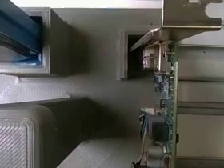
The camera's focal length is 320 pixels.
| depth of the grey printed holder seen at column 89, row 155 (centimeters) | 21.9 |
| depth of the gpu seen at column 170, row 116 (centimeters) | 14.4 |
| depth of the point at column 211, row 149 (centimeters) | 22.1 |
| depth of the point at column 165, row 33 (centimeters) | 11.4 |
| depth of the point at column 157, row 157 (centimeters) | 15.0 |
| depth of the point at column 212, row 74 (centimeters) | 22.2 |
